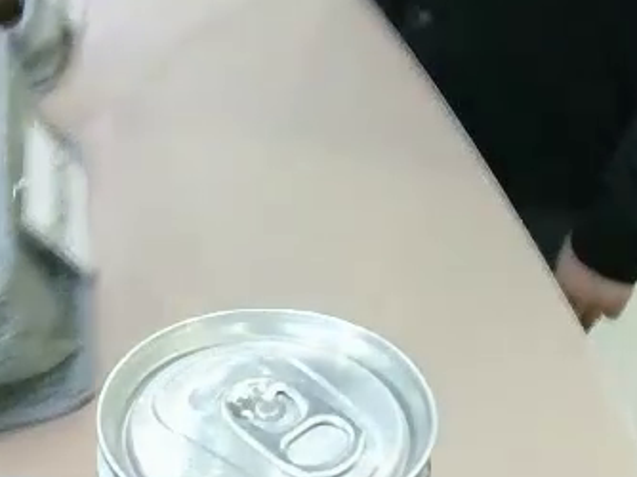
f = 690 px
[INFO] farther object (point (597, 439) | point (376, 472)): point (597, 439)
[INFO] camera-to-point (41, 302) distance (cm): 36
[INFO] point (397, 12) observed depth (cm): 64
[INFO] point (256, 367) z-depth (cm): 12
[INFO] sensor-to-point (615, 210) distance (cm): 51
[INFO] real distance point (397, 12) to point (157, 245) (cm): 34
[INFO] camera depth of point (157, 245) (cm): 48
